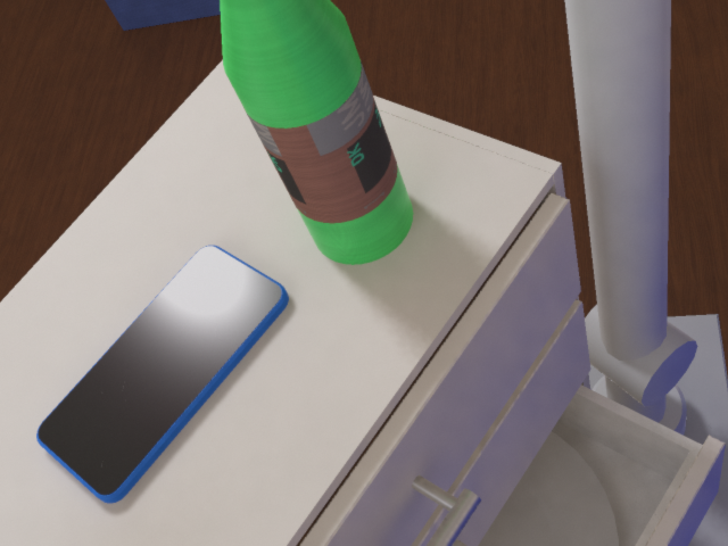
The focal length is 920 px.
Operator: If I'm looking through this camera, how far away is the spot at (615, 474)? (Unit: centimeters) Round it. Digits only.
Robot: 74
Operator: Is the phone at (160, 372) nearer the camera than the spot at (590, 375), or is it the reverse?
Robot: phone at (160, 372)
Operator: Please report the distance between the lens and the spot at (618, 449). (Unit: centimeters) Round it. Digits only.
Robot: 75
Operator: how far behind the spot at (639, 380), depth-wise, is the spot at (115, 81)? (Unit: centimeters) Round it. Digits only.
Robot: 202
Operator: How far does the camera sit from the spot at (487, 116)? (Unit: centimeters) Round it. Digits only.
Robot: 229
